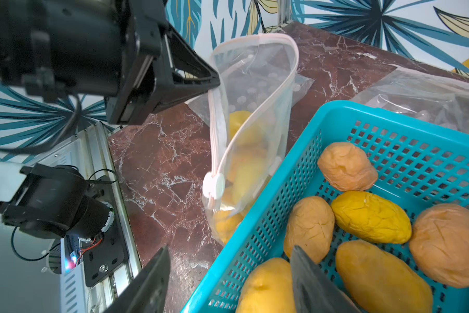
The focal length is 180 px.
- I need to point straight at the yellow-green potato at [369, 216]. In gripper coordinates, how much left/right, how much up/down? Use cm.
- You'd move 17.5 centimeters right and 7.6 centimeters down.
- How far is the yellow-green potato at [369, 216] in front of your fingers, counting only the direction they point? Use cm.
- Around 10.3 centimeters forward.
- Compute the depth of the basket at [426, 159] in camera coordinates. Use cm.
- About 22.5 centimeters.
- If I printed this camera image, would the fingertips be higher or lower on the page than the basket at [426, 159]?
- In the camera image, the fingertips appear lower than the basket at [426, 159].
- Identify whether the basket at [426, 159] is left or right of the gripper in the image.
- The answer is right.
